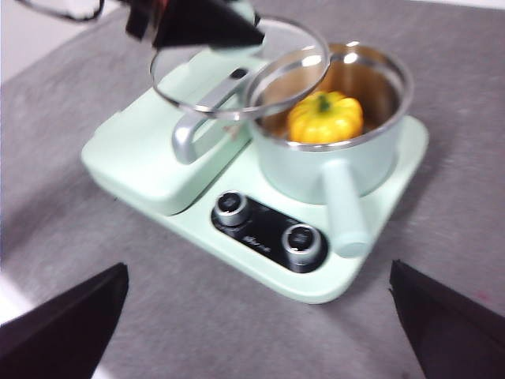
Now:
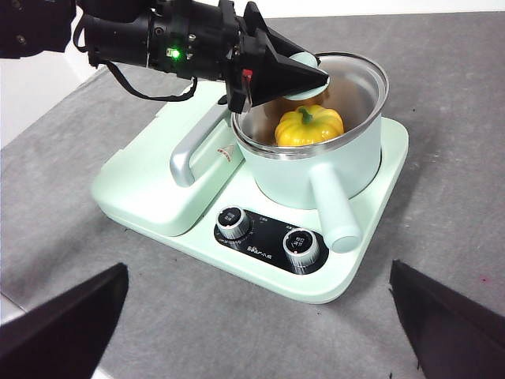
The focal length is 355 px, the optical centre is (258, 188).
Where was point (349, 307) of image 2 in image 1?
[342, 309]
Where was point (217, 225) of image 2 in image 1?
[215, 209]
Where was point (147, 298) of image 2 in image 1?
[132, 274]
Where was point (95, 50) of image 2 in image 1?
moved
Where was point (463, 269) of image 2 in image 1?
[464, 285]
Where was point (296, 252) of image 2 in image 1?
[296, 249]
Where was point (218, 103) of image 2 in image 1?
[232, 75]
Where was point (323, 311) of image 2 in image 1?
[315, 311]
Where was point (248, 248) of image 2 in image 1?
[246, 237]
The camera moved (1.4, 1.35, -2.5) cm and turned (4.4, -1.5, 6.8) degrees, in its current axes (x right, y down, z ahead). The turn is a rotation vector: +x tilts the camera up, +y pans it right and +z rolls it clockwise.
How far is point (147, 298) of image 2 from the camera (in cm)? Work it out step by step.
In image 1: (132, 274)
Lens distortion: small
Corrected for the turn = (132, 274) rotated by (-4.4, 1.5, -6.8) degrees = (152, 317)
Parallax in y = 317 - 298 = 19 px
Pixels from centre = 317 - 188 = 129 px
Depth = (focal length × move down - pixels from centre × move ahead) / parallax = (355 × 1.35 - 129 × (-2.5)) / 19 = (479.25 - (-322.5)) / 19 = 801.75 / 19 = 42.2 cm
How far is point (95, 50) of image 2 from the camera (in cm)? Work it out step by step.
In image 1: it moved, so can't triangulate
Estimated depth ≈ 28.3 cm
